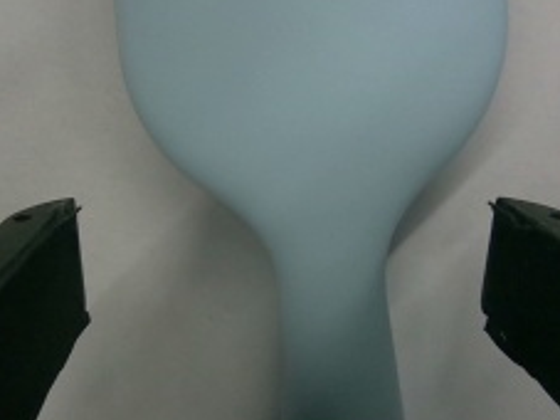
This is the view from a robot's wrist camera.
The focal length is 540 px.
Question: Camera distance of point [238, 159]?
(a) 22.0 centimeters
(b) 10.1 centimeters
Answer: (b)

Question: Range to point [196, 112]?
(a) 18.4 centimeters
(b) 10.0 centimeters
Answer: (b)

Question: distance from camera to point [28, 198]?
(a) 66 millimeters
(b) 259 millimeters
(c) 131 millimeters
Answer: (c)

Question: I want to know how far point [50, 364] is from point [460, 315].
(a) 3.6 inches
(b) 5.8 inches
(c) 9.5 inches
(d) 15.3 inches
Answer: (a)

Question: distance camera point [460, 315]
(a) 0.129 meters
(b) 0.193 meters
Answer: (a)

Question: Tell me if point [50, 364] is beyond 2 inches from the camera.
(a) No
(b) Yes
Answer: (b)

